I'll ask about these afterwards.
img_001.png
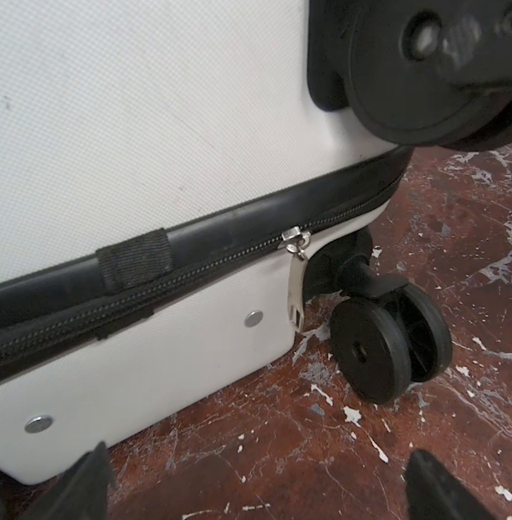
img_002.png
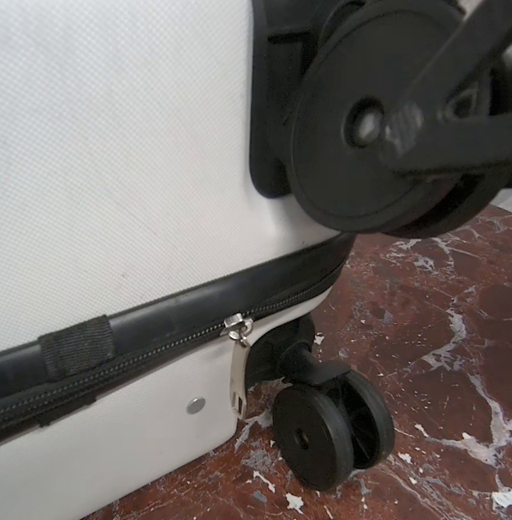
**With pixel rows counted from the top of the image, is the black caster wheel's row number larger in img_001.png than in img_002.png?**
no

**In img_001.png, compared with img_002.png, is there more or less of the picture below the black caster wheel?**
more

